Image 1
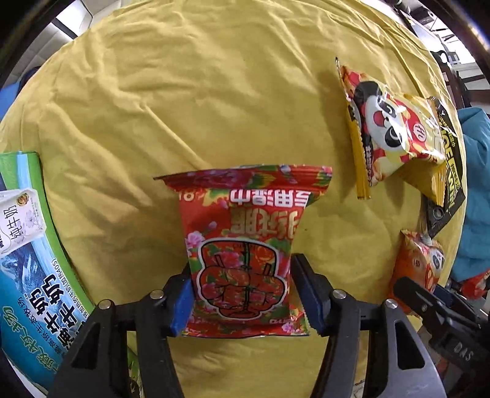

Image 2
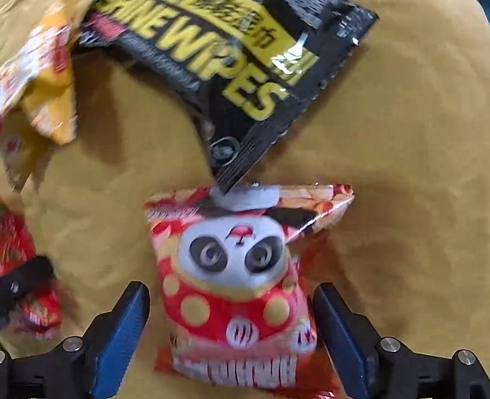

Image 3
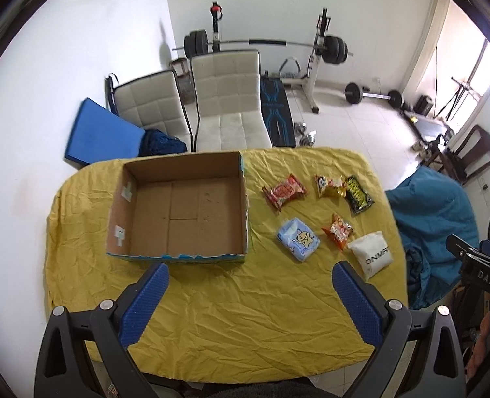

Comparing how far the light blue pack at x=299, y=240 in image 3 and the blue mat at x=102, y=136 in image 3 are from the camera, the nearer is the light blue pack.
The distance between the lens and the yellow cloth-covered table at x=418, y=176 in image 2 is 0.10 m.
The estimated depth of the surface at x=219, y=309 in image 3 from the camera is 0.37 m.
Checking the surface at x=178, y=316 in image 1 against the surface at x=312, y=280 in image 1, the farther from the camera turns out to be the surface at x=312, y=280 in image 1.
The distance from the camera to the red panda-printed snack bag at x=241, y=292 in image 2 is 0.10 m.
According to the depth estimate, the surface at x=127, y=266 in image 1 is 0.11 m from the camera.
